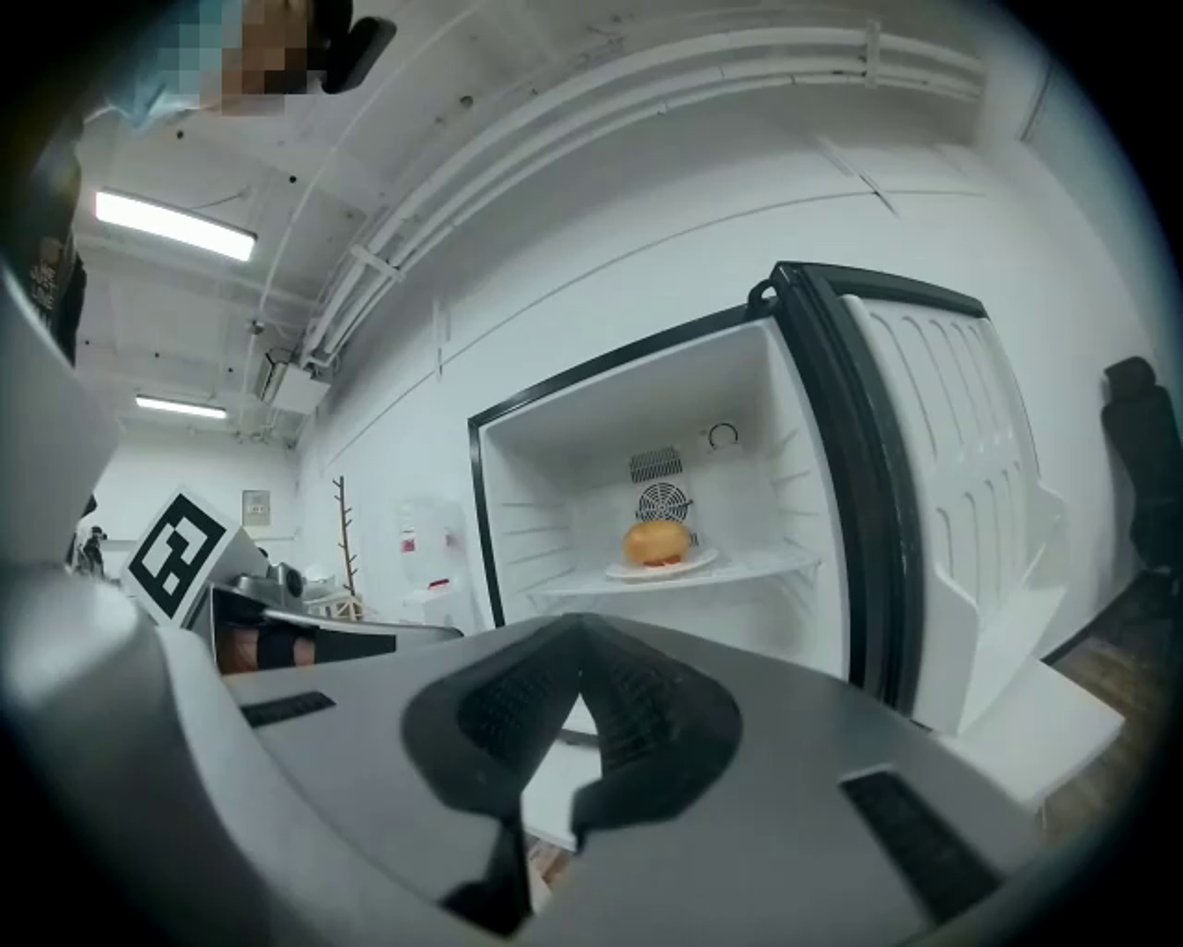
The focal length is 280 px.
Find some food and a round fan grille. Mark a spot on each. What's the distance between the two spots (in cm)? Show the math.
Food: pixel (658, 541), depth ≈ 35.3 cm
Round fan grille: pixel (662, 502), depth ≈ 45.5 cm
Offset across the image ≈ 5.2 cm
Depth offset = 45.5 − 35.3 = 10.2 cm
Straight-line distance = √(offset across the image² + depth offset²) = √(5.2² + 10.2²) = 11.4 cm
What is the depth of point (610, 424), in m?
0.417
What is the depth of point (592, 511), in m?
0.513
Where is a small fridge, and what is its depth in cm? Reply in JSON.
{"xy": [832, 431], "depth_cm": 18.2}
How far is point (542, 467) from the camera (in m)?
0.476
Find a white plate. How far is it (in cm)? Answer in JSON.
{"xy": [631, 574], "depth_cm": 33.8}
